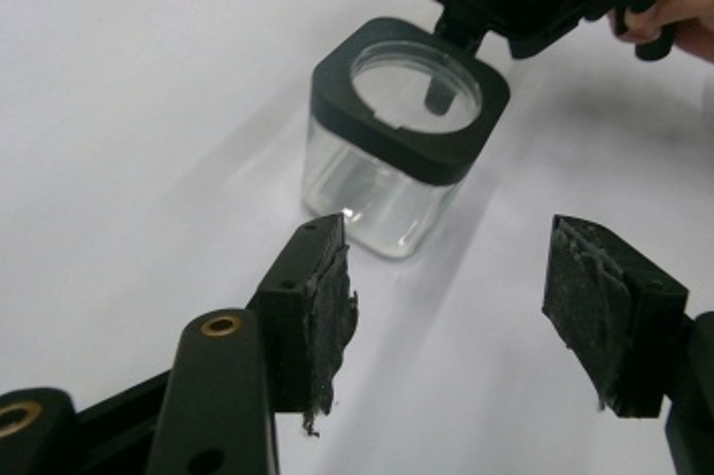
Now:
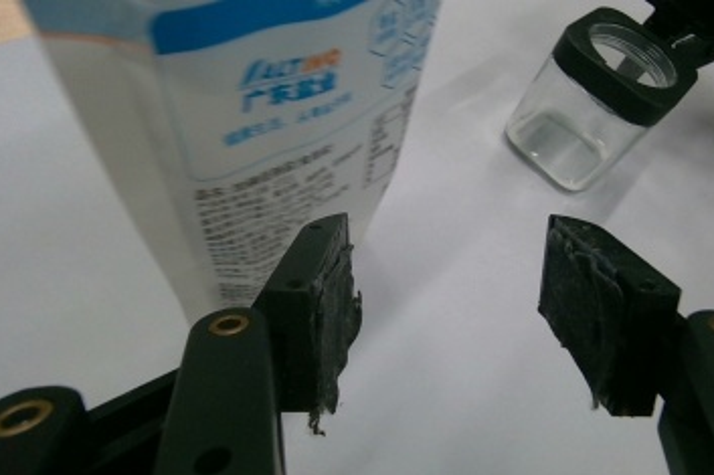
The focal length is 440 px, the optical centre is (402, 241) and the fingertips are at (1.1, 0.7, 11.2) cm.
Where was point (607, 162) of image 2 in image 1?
[428, 223]
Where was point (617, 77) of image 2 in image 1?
[395, 134]
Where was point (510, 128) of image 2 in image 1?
[309, 191]
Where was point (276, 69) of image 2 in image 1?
out of view
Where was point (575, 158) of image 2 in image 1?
[401, 208]
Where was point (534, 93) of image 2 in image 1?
[316, 155]
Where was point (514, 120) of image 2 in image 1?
[310, 181]
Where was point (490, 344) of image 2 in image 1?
out of view
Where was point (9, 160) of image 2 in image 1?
out of view
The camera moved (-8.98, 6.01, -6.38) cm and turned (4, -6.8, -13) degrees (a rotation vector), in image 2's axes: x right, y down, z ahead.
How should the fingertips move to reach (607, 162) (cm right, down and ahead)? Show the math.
In image 1: (428, 223)
Lens distortion: small
Corrected for the turn = (428, 223) rotated by (-4, 6.8, 13) degrees = (481, 266)
Parallax in x = 481 - 607 = -126 px
Pixels from centre = 481 - 402 = 79 px
Depth = (focal length × move right - pixels from centre × move ahead) / parallax = (440 × (-8.98) - 79 × (-6.38)) / (-126) = (-3951.2 - (-504.02)) / (-126) = -3447.18 / (-126) = 27.4 cm
Right of the camera ≈ 12.9 cm
Down from the camera ≈ -5.0 cm
From the fingertips = (right, down, depth) - fingertips = (12.9, -5.0, 27.4) - (1.1, 0.7, 11.2) = (11.8, -5.7, 16.2) cm
Is that point where the fingertips would close? no
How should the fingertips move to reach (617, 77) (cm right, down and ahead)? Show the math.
In image 1: (395, 134)
Lens distortion: small
Corrected for the turn = (395, 134) rotated by (-4, 6.8, 13) degrees = (467, 172)
Parallax in x = 467 - 617 = -150 px
Pixels from centre = 467 - 402 = 65 px
Depth = (focal length × move right - pixels from centre × move ahead) / parallax = (440 × (-8.98) - 65 × (-6.38)) / (-150) = (-3951.2 - (-414.7)) / (-150) = -3536.5 / (-150) = 23.6 cm
Right of the camera ≈ 11.7 cm
Down from the camera ≈ -8.9 cm
From the fingertips = (right, down, depth) - fingertips = (11.7, -8.9, 23.6) - (1.1, 0.7, 11.2) = (10.6, -9.6, 12.4) cm
Is that point where the fingertips would close? no
